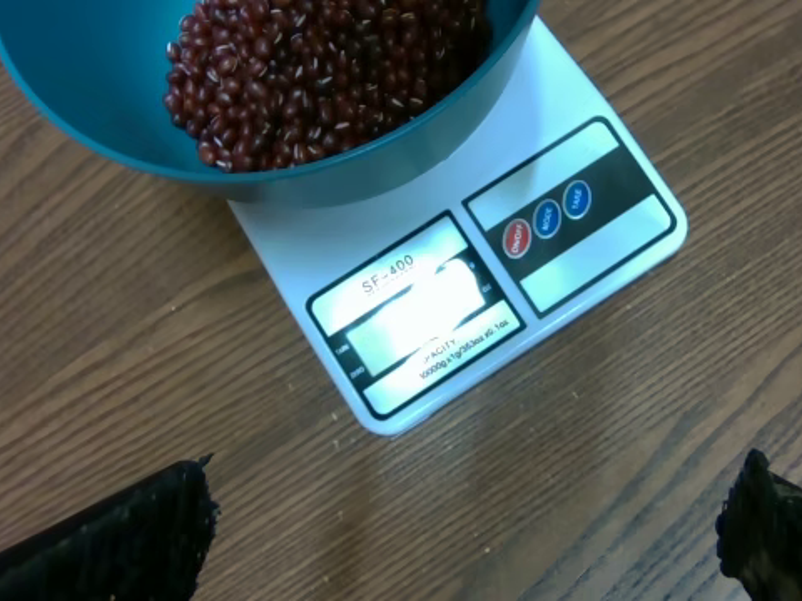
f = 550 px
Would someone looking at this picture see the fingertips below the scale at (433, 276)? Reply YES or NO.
YES
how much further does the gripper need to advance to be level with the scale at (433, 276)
124 millimetres
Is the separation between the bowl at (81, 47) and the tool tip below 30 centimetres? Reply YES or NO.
YES
